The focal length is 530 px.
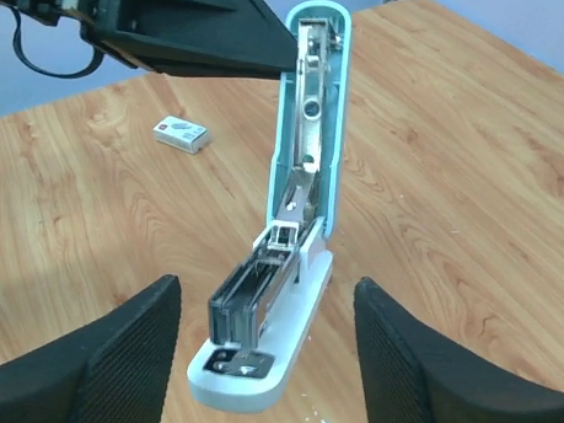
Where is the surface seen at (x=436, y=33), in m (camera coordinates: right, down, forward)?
(0.220, -0.252, 0.750)

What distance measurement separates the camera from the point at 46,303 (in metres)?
0.449

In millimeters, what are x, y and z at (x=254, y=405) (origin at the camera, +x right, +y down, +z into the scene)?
(-8, 58, 157)

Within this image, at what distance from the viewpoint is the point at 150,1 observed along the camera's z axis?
231 mm

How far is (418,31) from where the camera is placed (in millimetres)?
756

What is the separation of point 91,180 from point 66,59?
0.242 m

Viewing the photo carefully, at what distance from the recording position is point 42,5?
261mm

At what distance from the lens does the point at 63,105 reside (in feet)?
2.172

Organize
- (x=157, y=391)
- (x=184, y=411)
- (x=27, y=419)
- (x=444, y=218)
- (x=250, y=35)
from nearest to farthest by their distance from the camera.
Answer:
(x=27, y=419)
(x=157, y=391)
(x=250, y=35)
(x=184, y=411)
(x=444, y=218)

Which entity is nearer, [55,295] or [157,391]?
[157,391]

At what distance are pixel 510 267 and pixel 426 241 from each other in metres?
0.074

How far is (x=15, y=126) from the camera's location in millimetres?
635

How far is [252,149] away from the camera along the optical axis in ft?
1.912

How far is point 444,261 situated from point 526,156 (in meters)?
0.181

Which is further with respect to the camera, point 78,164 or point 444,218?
point 78,164

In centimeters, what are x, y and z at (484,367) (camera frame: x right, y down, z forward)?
(3.3, 2.5, 8.5)

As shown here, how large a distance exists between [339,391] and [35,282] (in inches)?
11.07

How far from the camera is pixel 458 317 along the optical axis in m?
0.420

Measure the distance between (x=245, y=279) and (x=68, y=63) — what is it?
2.072ft

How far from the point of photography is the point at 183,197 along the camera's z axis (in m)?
0.534

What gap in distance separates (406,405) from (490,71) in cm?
67.1

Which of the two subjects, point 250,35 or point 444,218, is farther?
point 444,218

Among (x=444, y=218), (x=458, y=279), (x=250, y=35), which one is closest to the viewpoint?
(x=250, y=35)
